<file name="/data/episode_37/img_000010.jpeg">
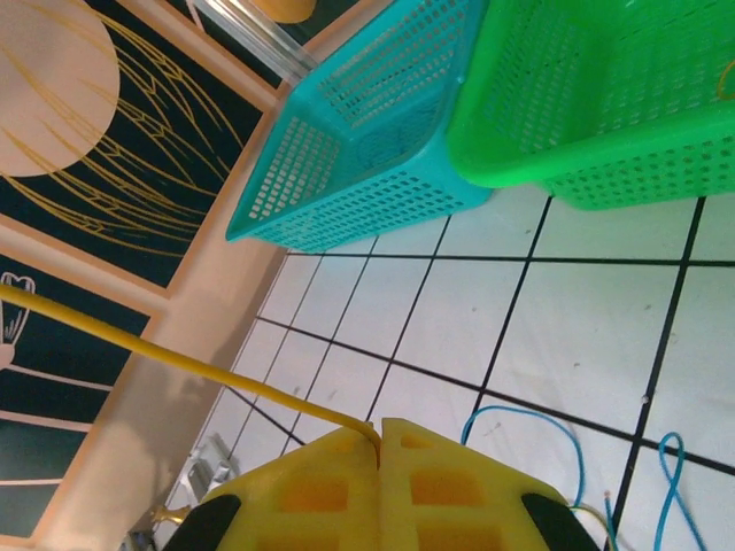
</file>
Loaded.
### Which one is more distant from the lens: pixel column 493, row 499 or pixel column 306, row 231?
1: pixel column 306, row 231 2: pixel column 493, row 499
1

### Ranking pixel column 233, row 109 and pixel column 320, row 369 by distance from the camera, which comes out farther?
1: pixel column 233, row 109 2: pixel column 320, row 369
1

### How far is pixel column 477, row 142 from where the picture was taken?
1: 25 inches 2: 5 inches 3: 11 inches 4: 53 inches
3

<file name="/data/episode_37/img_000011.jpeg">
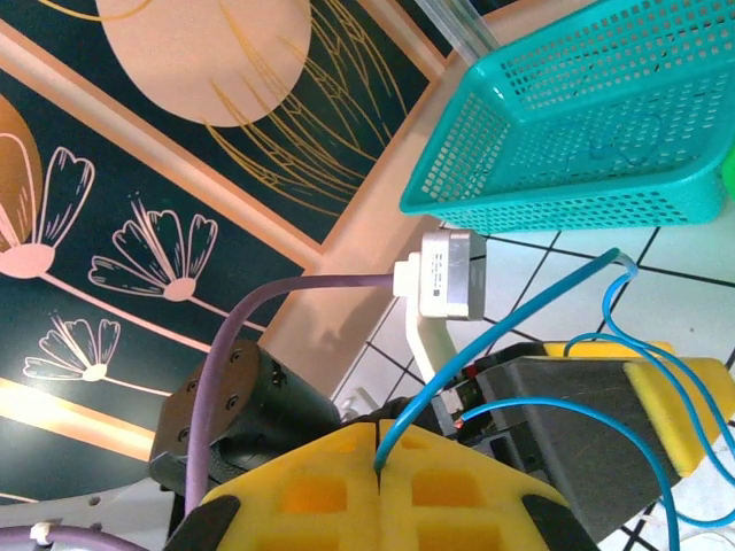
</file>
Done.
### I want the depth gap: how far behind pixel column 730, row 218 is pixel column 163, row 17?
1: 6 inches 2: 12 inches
1

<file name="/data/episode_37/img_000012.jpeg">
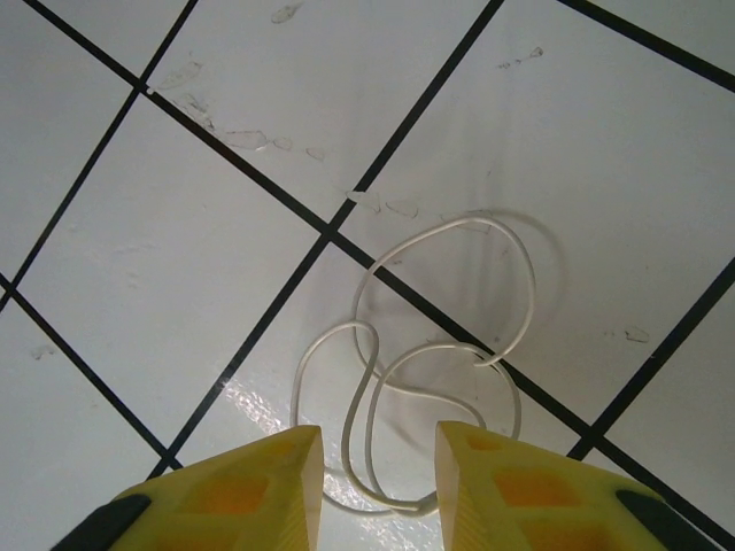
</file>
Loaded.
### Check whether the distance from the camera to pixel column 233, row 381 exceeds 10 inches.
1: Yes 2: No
2

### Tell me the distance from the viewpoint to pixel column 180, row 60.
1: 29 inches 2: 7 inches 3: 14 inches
2

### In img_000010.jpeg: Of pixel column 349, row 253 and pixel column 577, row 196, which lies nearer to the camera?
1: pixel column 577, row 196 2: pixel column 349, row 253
1

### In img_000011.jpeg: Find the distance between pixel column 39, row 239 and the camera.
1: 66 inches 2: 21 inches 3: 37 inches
2

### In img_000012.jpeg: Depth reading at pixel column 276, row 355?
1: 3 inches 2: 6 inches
2

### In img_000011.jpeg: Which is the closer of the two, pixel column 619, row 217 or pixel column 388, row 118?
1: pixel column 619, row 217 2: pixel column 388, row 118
1

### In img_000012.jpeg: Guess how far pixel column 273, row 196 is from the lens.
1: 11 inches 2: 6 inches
2

